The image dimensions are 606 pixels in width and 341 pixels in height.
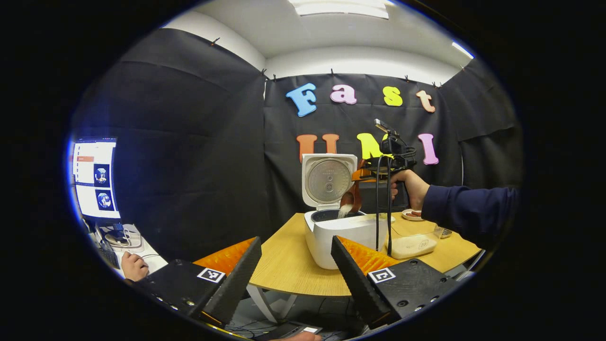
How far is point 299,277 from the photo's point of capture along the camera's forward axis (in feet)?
1.03

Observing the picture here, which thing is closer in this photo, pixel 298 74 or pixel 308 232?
pixel 308 232

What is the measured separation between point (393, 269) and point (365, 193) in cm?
99.7

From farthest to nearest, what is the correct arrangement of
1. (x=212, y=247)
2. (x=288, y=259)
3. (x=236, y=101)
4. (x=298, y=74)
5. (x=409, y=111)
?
(x=298, y=74) → (x=409, y=111) → (x=236, y=101) → (x=212, y=247) → (x=288, y=259)

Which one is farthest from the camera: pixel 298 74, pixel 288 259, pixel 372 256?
pixel 298 74

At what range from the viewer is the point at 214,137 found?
2.298 ft

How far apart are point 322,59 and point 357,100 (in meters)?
1.02

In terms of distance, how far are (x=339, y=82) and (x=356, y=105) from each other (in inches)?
11.23

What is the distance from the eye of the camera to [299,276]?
1.052 feet

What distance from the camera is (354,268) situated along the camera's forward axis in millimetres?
81

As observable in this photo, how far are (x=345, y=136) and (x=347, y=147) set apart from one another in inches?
3.53

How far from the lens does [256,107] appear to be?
0.99 meters

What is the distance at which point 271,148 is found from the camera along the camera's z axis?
42.10 inches

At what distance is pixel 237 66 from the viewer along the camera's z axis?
0.72 meters

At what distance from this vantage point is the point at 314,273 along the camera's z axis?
33.0 cm

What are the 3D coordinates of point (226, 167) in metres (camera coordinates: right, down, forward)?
(-0.432, -0.034, 0.782)

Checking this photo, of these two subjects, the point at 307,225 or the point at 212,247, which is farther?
the point at 212,247

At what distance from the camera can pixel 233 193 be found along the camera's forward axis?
823 millimetres

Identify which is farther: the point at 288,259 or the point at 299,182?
the point at 299,182

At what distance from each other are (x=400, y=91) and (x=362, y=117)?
0.52 meters

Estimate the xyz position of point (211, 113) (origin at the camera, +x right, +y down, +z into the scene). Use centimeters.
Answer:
(-49.0, -36.4, 65.1)

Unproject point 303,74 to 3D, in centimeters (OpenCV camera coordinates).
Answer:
(1.0, -98.4, 107.0)

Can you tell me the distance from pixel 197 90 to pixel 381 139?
1.23 m
